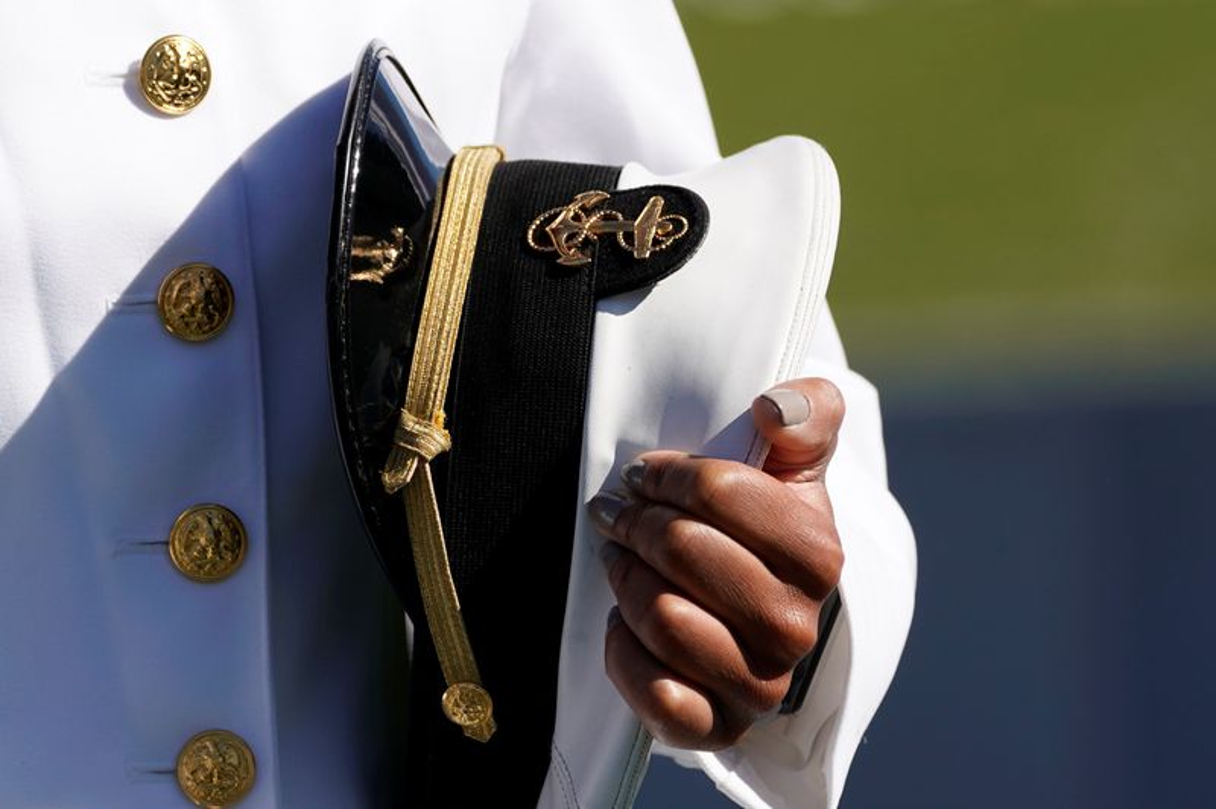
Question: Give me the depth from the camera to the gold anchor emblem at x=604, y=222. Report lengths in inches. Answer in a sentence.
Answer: From the lens, the gold anchor emblem at x=604, y=222 is about 29.1 inches away.

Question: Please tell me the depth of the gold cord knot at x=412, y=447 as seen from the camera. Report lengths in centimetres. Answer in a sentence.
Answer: The z-distance from the camera to the gold cord knot at x=412, y=447 is 70.8 centimetres.

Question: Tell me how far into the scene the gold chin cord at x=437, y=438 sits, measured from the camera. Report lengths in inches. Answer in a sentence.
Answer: The gold chin cord at x=437, y=438 lies at roughly 28.0 inches from the camera.

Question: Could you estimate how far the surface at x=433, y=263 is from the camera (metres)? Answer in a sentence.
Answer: The surface at x=433, y=263 appears at a camera distance of 0.735 metres.

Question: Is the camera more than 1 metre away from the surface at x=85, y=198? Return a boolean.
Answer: False

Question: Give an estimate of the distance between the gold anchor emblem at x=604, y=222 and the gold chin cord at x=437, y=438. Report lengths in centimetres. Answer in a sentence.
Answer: distance from the gold anchor emblem at x=604, y=222 to the gold chin cord at x=437, y=438 is roughly 8.4 centimetres

